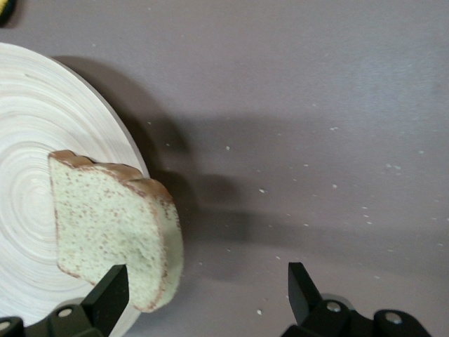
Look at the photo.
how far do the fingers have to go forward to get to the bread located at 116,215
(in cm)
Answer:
~3.1cm.
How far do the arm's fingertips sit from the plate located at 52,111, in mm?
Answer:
~188mm.
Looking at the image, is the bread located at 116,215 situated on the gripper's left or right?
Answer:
Left.
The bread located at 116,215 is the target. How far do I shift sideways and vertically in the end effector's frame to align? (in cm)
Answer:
Left 6.7cm / up 2.4cm.
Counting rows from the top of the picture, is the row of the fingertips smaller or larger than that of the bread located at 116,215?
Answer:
Larger.
